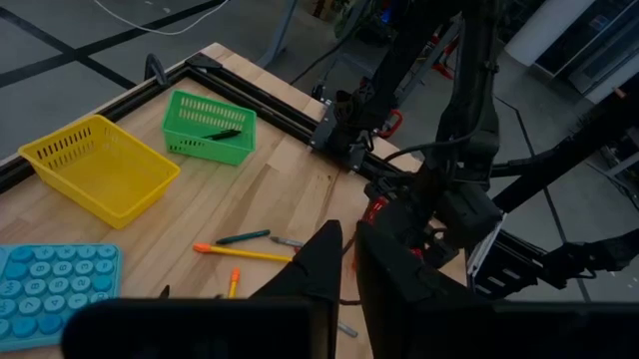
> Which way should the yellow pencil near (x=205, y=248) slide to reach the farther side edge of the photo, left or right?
Right.
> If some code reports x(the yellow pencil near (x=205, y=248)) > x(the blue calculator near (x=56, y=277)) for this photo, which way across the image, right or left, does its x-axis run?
Right.
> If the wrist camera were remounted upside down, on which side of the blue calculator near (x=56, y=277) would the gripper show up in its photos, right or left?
Left.
